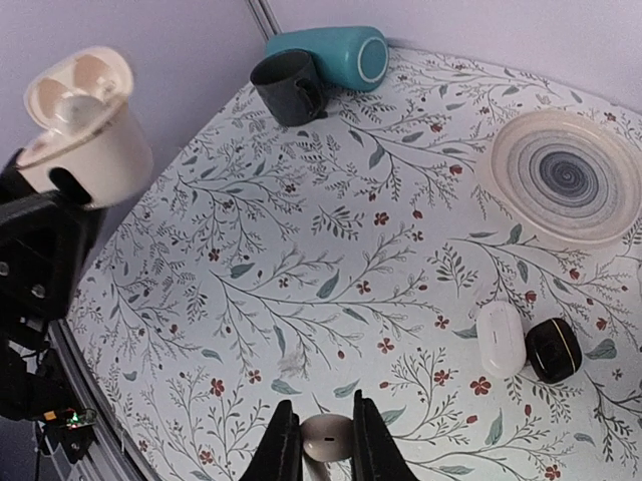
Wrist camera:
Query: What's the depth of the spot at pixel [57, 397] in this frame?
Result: ~0.340 metres.
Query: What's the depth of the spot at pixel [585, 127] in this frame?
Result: ~0.317 metres.
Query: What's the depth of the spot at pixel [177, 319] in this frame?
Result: ~0.381 metres.
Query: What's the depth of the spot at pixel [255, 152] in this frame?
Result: ~0.487 metres.
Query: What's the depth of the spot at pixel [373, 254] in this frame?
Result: ~0.346 metres.
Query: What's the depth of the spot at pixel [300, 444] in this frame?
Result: ~0.071 metres.
